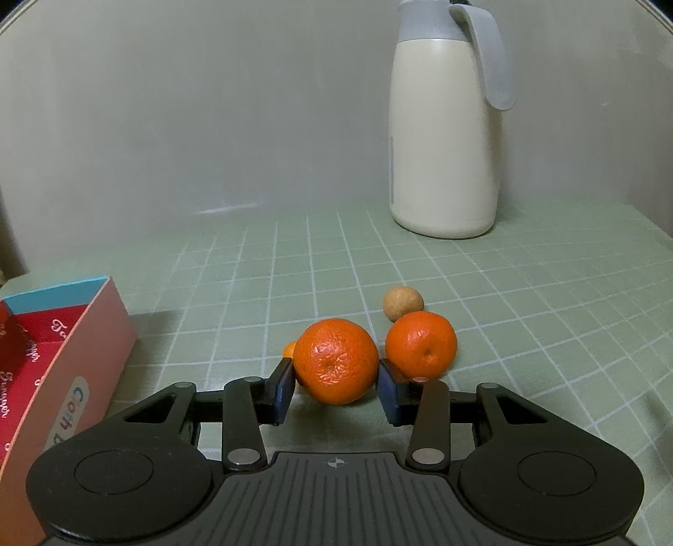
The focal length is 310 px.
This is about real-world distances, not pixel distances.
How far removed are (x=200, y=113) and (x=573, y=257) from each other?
1.626 ft

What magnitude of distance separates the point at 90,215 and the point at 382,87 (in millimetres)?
491

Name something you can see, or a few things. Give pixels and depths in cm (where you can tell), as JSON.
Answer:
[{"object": "tiny orange fruit", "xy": [290, 349]}, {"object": "large orange", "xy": [335, 361], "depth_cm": 13.8}, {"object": "small round tan fruit", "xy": [403, 303], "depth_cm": 20.8}]

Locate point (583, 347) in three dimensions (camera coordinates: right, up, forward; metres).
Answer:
(0.182, -0.042, 0.176)

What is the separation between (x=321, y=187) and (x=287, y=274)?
7.13 inches

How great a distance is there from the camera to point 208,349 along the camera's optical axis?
0.695ft

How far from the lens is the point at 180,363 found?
0.656 ft

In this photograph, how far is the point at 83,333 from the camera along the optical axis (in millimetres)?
149

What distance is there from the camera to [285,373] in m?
0.133

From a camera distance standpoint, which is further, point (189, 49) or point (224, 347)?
point (189, 49)

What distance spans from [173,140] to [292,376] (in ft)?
1.267

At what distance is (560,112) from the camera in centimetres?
35.6

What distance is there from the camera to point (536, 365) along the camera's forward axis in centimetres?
17.2

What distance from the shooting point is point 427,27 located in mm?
215

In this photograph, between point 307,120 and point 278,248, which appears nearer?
point 278,248

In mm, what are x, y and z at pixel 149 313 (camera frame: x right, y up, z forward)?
(-170, -21, 252)

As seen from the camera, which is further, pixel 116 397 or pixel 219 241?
pixel 219 241

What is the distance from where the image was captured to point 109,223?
0.409 metres
